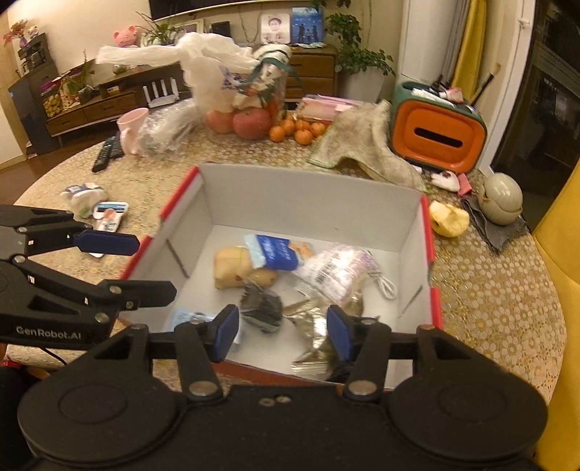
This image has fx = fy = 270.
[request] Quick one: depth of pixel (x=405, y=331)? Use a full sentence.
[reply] In this image, the depth of pixel (x=405, y=331) is roughly 10.0 in.
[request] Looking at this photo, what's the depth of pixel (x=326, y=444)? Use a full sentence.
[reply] The camera is separated from pixel (x=326, y=444) by 1.6 in.
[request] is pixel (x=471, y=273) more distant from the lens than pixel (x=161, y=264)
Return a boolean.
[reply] true
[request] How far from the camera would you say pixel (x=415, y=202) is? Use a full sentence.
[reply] The distance between the lens and pixel (x=415, y=202) is 11.1 in.
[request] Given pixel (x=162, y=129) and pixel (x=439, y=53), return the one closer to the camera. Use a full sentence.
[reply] Pixel (x=162, y=129) and pixel (x=439, y=53) differ in depth, and the closer of them is pixel (x=162, y=129).
